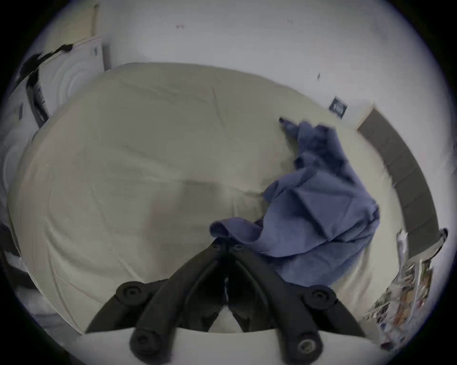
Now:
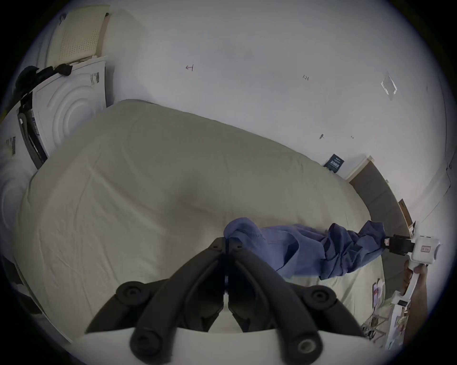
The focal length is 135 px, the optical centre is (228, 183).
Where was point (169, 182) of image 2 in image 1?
[160, 85]
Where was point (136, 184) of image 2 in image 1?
[129, 91]
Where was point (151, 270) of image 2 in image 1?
[122, 134]
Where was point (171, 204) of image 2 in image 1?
[159, 94]
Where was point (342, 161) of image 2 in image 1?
[345, 106]
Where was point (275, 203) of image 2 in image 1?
[271, 103]
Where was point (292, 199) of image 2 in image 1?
[291, 108]
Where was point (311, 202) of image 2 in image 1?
[313, 118]
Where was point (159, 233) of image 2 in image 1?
[141, 109]
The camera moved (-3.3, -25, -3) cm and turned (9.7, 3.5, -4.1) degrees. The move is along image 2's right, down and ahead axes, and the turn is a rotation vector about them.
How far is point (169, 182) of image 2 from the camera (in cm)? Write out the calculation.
Same point in image 1: (160, 85)
Lens distortion: too large to triangulate
Depth by eye ~ 36.2 cm
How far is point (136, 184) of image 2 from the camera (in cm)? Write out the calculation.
Same point in image 1: (129, 91)
Lens distortion: too large to triangulate
Depth by eye ~ 31.9 cm
